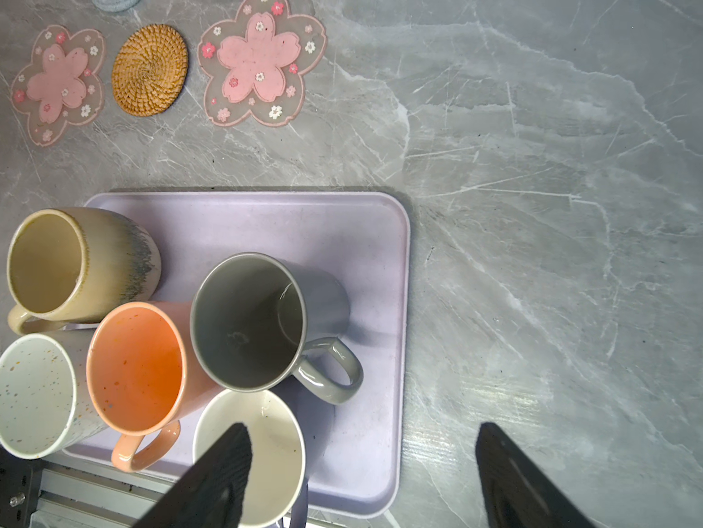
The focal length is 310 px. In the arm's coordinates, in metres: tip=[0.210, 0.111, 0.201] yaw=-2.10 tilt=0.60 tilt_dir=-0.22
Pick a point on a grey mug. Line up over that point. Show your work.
Grey mug: pixel (271, 309)
Where the gripper would land: (407, 349)
Gap right in the picture ≈ -0.128 m
Gap up in the picture ≈ 0.033 m
Picture right, in the arm's axes = (cos(yaw), sin(yaw)) = (cos(-2.10), sin(-2.10)) = (-0.505, -0.863)
Picture up, in the arm's axes = (-sin(yaw), cos(yaw)) = (0.863, -0.505)
Move = gap right · picture right + gap up · picture up = -0.128 · (-0.505, -0.863) + 0.033 · (0.863, -0.505) = (0.093, 0.094) m
Target = tip + move = (0.210, 0.111) + (0.093, 0.094) = (0.303, 0.205) m
Length of the move = √(0.093² + 0.094²) = 0.132 m
Lined up already (within 0.02 m)? 0.132 ≥ 0.02, so no
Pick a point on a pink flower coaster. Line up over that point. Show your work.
Pink flower coaster: pixel (259, 50)
Where the gripper would land: (407, 349)
Gap right in the picture ≈ -0.161 m
Gap up in the picture ≈ 0.300 m
Picture right, in the arm's axes = (cos(yaw), sin(yaw)) = (cos(-2.10), sin(-2.10)) = (-0.505, -0.863)
Picture up, in the arm's axes = (-sin(yaw), cos(yaw)) = (0.863, -0.505)
Move = gap right · picture right + gap up · picture up = -0.161 · (-0.505, -0.863) + 0.300 · (0.863, -0.505) = (0.340, -0.013) m
Target = tip + move = (0.210, 0.111) + (0.340, -0.013) = (0.550, 0.098) m
Length of the move = √(0.340² + (-0.013)²) = 0.340 m
Lined up already (within 0.02 m)? 0.340 ≥ 0.02, so no
